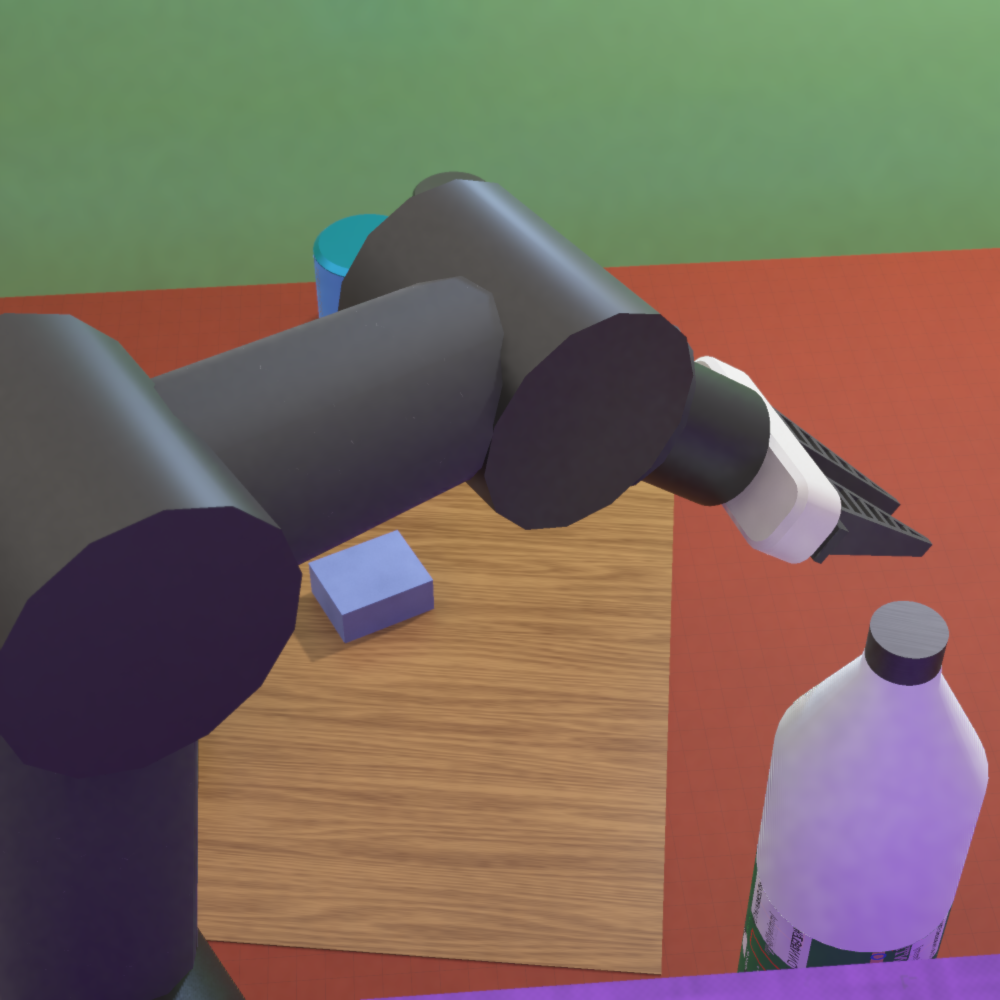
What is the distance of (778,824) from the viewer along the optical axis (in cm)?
75.1

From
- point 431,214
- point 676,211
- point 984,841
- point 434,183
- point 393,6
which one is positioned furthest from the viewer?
point 676,211

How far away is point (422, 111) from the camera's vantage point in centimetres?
144.5

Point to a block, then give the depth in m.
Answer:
(371,586), 1.101 m

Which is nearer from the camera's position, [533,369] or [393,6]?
[533,369]

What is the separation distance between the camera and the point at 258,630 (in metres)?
0.569

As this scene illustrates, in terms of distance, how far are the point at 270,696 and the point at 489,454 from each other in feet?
1.390

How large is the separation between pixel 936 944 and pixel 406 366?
0.362 metres

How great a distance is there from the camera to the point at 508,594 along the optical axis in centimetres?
113.1

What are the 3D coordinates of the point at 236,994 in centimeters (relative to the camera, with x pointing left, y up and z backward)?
(10.5, -19.7, -71.5)

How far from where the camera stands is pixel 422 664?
1089mm

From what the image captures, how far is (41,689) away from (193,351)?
2.648 ft

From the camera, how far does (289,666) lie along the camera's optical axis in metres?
1.088

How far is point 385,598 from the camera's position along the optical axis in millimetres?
1094

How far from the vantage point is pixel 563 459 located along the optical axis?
0.722m

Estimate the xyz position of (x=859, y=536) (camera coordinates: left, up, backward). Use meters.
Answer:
(-0.168, -0.017, -0.840)

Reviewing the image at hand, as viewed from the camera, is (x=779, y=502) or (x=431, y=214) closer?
(x=431, y=214)

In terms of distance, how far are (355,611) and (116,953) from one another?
0.447m
